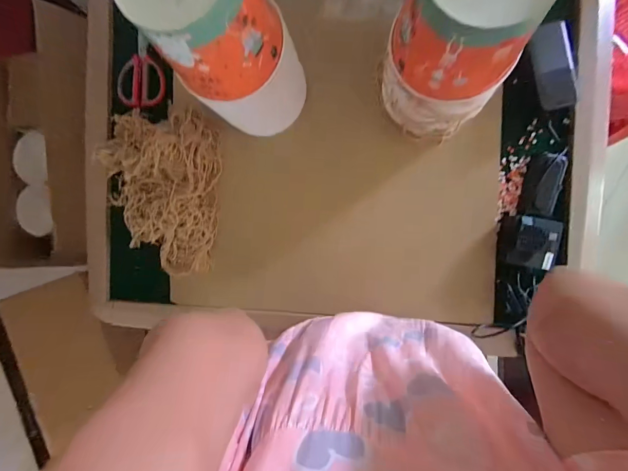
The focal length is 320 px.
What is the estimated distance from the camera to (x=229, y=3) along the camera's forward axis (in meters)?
0.315

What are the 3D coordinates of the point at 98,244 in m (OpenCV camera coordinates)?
(-0.444, 0.019, 0.654)

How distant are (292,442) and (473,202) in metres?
0.465

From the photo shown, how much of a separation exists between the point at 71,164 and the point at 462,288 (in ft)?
3.009

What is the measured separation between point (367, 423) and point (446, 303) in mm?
345

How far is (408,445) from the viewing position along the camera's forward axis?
0.832 feet

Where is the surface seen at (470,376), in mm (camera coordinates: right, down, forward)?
(159, 143, 323)

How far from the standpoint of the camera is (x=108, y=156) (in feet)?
2.052

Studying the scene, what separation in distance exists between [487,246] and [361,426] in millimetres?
406

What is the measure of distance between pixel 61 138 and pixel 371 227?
0.743 m

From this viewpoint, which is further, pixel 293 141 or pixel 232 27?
pixel 293 141

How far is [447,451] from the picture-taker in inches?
9.84

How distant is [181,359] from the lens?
167mm

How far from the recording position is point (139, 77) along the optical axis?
0.629 m

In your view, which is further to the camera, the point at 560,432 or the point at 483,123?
the point at 483,123

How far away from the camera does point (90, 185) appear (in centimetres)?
66.0

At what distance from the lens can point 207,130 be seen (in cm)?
58.9

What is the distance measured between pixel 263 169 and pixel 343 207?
0.570ft

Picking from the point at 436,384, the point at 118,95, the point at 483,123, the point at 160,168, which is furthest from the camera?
the point at 118,95

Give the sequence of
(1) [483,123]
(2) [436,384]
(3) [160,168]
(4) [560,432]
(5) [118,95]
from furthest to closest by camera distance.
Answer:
(5) [118,95] > (3) [160,168] > (1) [483,123] > (2) [436,384] > (4) [560,432]

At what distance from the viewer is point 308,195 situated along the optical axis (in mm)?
636

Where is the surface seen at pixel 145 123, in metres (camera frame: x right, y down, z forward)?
(-0.321, -0.214, 0.605)

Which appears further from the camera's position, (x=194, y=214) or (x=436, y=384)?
(x=194, y=214)
